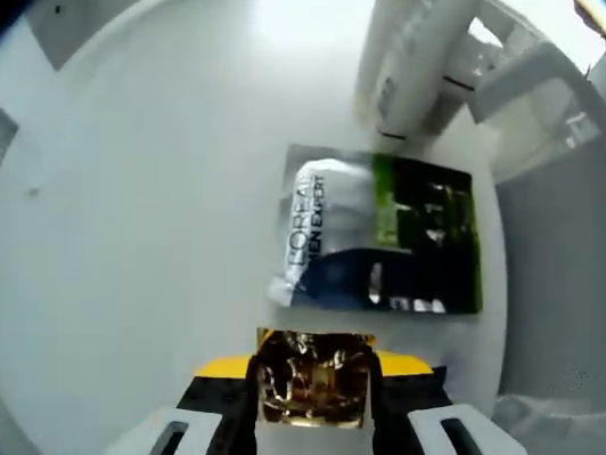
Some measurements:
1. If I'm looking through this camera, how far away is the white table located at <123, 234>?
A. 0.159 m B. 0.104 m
A
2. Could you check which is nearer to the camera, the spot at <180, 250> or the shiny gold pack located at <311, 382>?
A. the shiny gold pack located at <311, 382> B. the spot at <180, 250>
A
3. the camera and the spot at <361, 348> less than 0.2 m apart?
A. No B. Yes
B
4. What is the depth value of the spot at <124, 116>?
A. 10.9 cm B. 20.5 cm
B
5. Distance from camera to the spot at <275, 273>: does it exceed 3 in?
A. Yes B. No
A
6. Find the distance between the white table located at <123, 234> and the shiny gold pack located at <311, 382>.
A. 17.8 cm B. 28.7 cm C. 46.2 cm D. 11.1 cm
A
